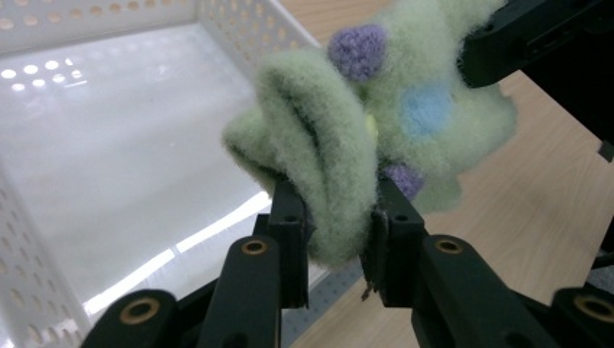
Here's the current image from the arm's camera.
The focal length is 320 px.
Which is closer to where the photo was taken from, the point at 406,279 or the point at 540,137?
point at 406,279
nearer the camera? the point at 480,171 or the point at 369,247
point at 369,247
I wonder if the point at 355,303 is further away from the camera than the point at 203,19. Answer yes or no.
No.
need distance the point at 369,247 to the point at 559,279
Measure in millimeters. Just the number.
321
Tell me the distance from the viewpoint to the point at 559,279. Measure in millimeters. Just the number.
299
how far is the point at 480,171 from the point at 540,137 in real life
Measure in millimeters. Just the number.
155
